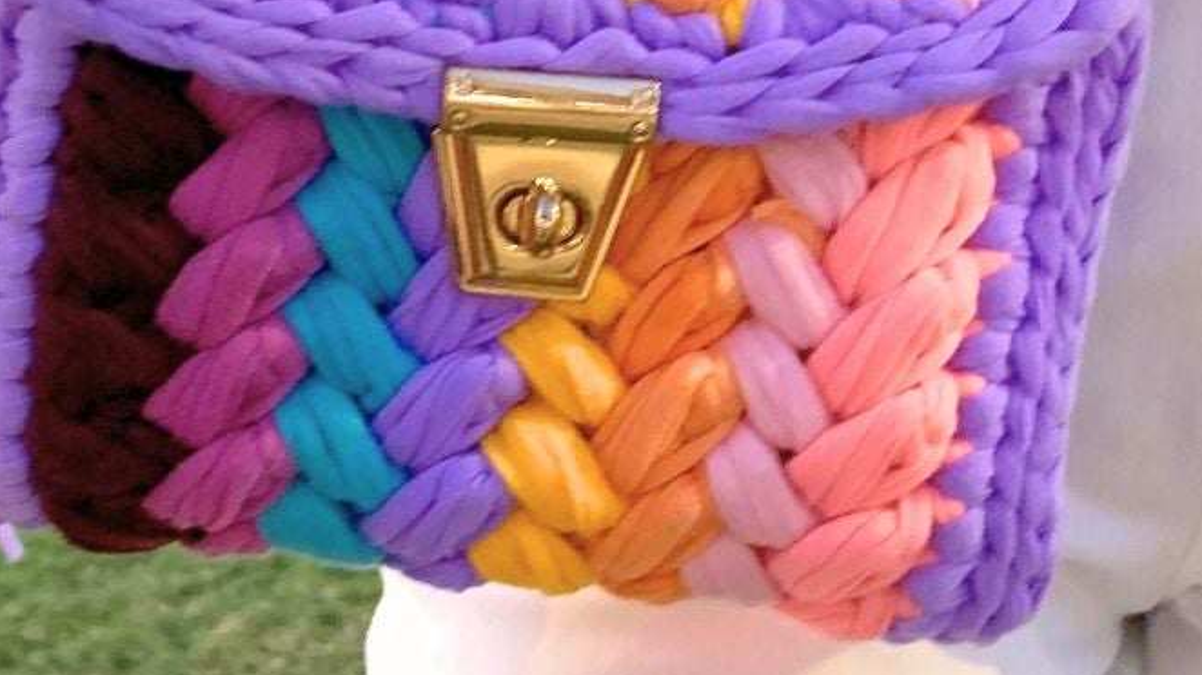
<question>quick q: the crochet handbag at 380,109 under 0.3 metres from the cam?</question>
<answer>no</answer>
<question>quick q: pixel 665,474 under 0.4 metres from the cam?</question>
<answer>no</answer>
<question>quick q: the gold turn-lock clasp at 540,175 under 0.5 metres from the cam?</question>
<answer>no</answer>
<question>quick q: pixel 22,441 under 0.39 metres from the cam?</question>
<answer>no</answer>
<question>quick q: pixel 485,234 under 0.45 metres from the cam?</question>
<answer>no</answer>
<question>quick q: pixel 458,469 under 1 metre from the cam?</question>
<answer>yes</answer>
